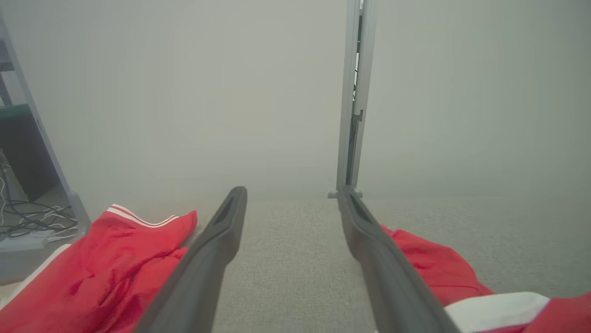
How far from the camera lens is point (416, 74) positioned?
24.47 inches

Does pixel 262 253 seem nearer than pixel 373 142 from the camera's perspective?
Yes

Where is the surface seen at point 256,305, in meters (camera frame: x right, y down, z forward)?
(-0.043, 0.143, 0.247)

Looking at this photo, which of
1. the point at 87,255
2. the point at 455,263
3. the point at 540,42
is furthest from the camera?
the point at 540,42

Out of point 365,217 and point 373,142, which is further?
point 373,142

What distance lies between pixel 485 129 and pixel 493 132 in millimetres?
28

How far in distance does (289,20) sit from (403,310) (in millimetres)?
675

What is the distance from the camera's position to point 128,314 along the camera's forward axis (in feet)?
0.679

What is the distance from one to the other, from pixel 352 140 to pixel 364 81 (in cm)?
17.4

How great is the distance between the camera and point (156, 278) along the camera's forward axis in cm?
23.7

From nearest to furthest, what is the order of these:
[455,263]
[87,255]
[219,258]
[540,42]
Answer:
[219,258], [455,263], [87,255], [540,42]

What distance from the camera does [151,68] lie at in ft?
2.041

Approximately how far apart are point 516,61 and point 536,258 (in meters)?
0.585

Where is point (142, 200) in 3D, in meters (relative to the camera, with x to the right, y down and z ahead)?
(-0.548, 0.090, 0.798)

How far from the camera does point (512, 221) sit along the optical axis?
387 mm

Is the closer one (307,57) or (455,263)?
(455,263)

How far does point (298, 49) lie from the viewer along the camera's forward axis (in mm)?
599

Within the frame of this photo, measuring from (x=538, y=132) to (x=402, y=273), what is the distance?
949 millimetres

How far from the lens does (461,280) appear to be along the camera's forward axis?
21.1 cm

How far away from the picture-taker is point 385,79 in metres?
0.632

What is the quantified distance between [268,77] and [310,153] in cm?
25.4

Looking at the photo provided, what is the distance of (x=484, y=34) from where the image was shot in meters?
0.570

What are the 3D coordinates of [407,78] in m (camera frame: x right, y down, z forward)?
(0.314, -0.272, 0.628)
